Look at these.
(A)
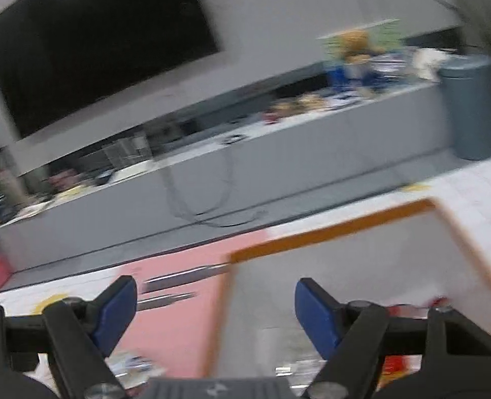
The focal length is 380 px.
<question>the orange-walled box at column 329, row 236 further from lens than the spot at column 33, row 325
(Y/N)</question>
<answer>Y</answer>
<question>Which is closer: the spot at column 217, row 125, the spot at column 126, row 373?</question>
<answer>The spot at column 126, row 373, by the look of it.</answer>
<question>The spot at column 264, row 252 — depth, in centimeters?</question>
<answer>It's 36.7 centimetres away.</answer>
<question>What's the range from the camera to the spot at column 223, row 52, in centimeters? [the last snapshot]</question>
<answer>Its depth is about 165.9 centimetres.</answer>
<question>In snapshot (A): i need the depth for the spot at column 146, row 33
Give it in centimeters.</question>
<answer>Its depth is about 154.0 centimetres.</answer>
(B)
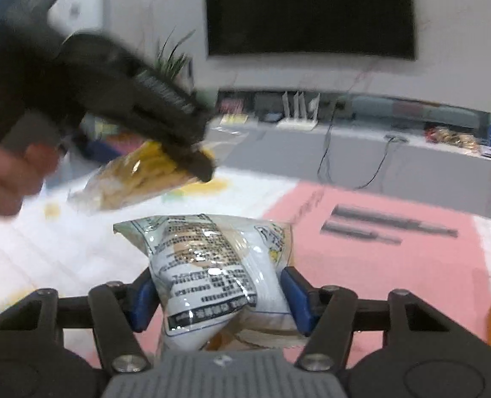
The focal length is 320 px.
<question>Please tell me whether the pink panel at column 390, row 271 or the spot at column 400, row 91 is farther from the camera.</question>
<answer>The spot at column 400, row 91 is further away.</answer>
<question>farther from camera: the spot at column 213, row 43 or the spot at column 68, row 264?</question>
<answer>The more distant is the spot at column 213, row 43.</answer>
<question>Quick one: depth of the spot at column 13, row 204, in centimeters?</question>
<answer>Roughly 13.2 centimetres.</answer>
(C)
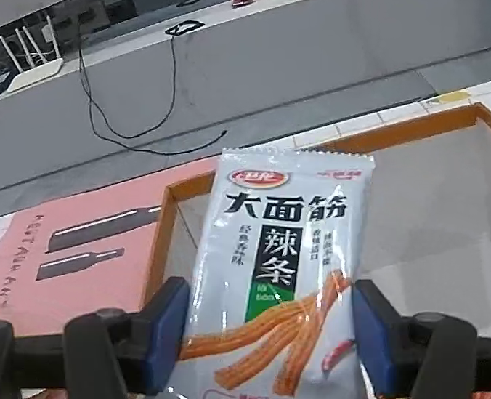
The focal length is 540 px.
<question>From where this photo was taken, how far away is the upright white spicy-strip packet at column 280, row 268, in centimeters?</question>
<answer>The upright white spicy-strip packet at column 280, row 268 sits about 14.0 centimetres away.</answer>
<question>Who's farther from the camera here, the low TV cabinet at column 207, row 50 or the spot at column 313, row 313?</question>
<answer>The low TV cabinet at column 207, row 50.</answer>
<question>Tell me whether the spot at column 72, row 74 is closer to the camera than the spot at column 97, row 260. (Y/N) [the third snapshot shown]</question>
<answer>N</answer>
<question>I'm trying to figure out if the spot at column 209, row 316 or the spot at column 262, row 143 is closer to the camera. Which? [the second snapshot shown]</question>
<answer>That would be the spot at column 209, row 316.</answer>
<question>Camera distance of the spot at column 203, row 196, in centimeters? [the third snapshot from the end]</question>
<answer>Depth: 167.2 centimetres.</answer>
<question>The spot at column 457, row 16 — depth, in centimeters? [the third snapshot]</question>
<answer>145.9 centimetres from the camera.</answer>
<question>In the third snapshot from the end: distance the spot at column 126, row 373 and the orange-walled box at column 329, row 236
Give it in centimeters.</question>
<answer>About 25.3 centimetres apart.</answer>
